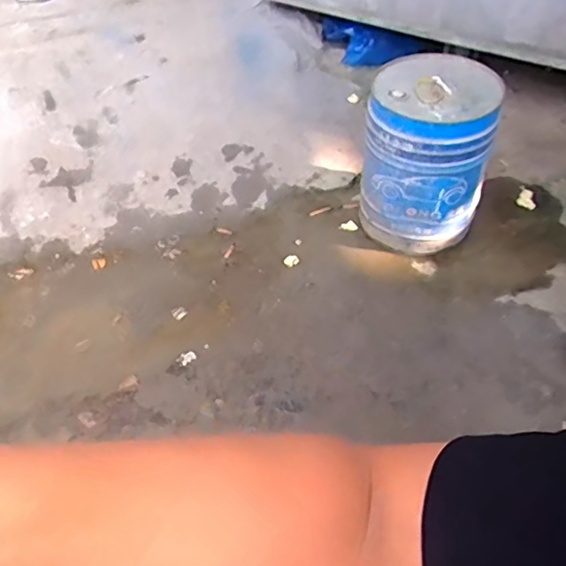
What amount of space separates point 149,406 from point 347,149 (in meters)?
0.924

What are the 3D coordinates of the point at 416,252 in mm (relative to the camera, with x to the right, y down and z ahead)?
(311, -71, 1308)

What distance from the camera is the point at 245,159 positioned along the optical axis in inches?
59.96

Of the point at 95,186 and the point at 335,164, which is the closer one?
the point at 95,186

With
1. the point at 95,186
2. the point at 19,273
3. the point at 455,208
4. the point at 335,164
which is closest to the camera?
the point at 455,208

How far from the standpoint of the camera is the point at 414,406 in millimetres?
951

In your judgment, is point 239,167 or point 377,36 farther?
point 377,36

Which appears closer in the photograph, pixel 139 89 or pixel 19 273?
pixel 19 273

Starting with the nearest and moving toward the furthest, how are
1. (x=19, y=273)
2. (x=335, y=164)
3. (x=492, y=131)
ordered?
(x=492, y=131), (x=19, y=273), (x=335, y=164)

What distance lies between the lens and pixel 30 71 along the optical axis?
1.655m

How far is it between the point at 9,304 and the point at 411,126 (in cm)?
95.5

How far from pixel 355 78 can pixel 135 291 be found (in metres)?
1.077

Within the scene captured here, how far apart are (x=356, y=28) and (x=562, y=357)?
123.3cm

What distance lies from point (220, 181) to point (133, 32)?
2.123ft

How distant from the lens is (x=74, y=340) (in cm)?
118.9

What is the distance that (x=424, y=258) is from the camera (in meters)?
1.319

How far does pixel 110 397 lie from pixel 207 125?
2.698 feet

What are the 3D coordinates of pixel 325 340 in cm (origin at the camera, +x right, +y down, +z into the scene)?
(8.9, 12.0, 115.5)

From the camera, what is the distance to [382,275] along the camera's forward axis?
129.0 cm

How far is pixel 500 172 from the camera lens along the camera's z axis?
153.3 centimetres

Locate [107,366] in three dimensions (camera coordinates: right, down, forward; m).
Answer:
(-0.360, 0.171, 1.147)

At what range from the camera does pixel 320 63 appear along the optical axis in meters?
1.973

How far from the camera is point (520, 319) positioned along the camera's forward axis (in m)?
1.121
